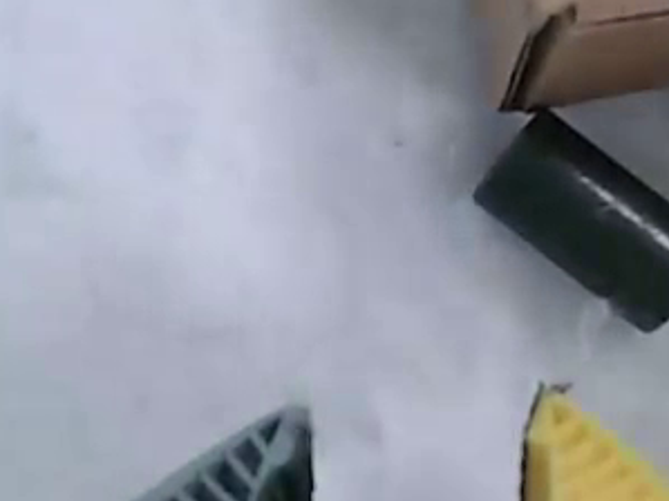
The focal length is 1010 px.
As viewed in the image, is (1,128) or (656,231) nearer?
(656,231)

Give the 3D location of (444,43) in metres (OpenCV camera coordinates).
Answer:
(0.019, -0.036, 0.175)

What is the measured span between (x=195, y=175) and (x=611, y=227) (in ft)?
0.231

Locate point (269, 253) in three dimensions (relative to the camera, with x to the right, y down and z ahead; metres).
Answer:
(-0.011, 0.001, 0.172)

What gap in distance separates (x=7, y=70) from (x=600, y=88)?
10.2 centimetres

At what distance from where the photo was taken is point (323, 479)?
0.549ft

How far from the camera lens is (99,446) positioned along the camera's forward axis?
170 mm

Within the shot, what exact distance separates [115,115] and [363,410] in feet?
0.219

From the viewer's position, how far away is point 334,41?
0.176 meters

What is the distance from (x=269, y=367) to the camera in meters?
0.170

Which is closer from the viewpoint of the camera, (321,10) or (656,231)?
(656,231)

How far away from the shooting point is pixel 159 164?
6.91 inches

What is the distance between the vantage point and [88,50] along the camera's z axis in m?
0.179

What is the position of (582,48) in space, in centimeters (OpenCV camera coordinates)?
(3.3, -2.7, 13.3)

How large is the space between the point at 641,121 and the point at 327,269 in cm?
5.9

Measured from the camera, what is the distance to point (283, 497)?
0.377ft

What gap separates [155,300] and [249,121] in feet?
0.114

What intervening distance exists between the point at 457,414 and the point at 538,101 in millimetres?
53

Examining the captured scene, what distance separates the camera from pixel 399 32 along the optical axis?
176 mm

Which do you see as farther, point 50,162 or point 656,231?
point 50,162

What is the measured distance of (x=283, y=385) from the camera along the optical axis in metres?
0.170
